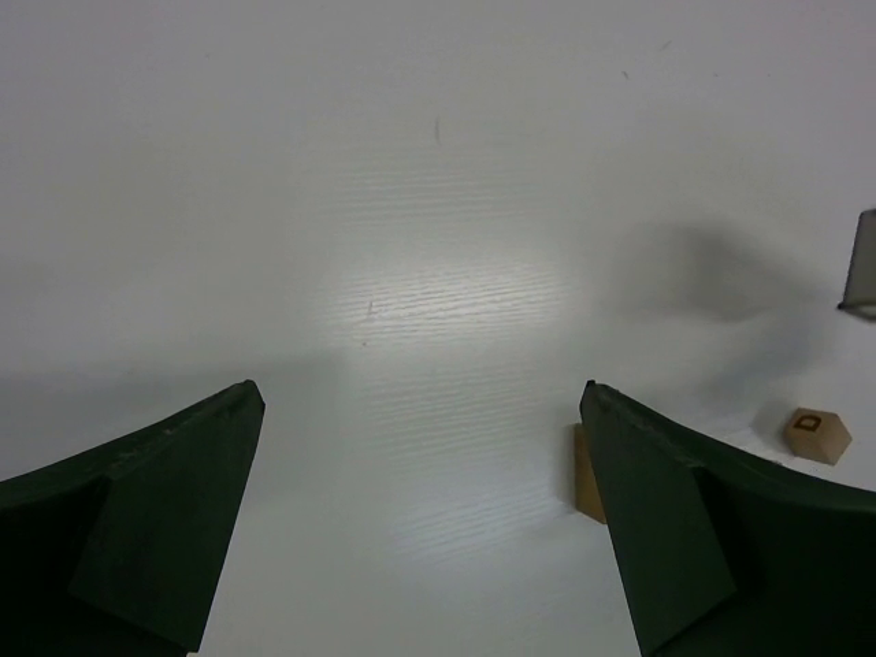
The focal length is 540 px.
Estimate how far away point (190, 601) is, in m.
0.110
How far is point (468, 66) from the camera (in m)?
0.325
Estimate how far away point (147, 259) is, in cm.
26.4
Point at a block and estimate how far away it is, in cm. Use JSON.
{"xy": [816, 434], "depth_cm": 40.9}
